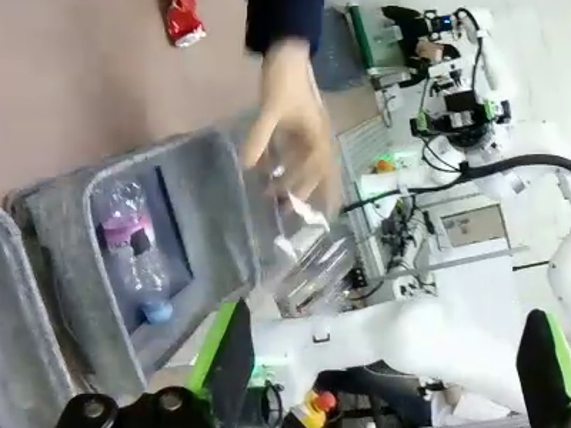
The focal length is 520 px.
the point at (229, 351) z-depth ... 131 mm.
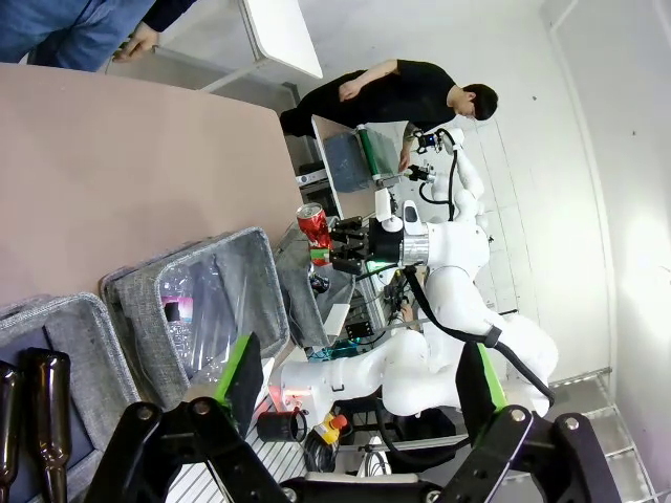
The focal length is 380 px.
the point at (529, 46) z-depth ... 2872 mm.
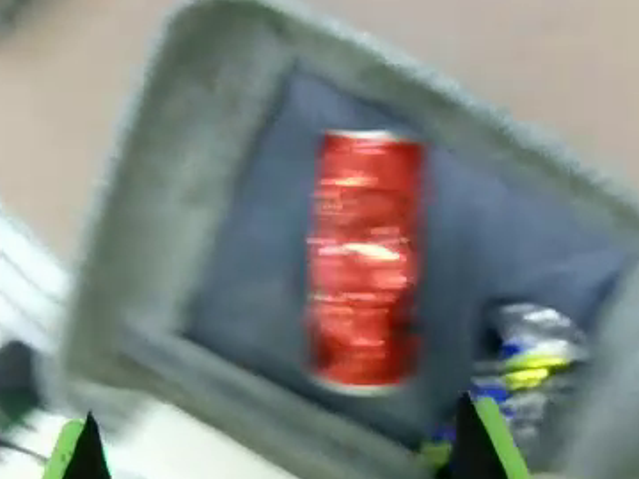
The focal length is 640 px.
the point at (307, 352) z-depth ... 346 mm.
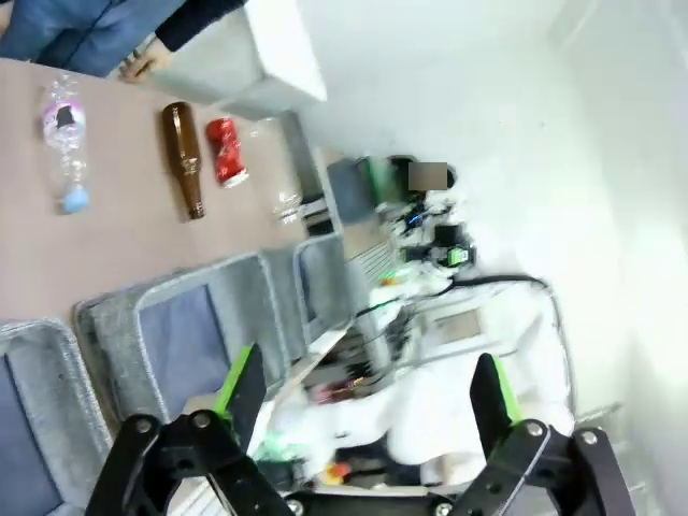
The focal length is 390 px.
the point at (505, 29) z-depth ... 2917 mm.
